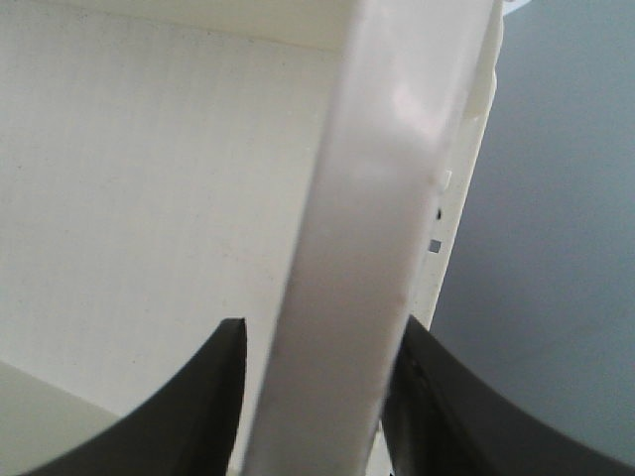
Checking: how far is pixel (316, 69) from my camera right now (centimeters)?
28.2
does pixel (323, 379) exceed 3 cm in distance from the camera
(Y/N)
Y.
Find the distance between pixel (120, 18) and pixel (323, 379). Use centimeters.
31.9
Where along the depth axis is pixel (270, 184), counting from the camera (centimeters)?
29.6
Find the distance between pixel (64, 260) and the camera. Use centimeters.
33.8
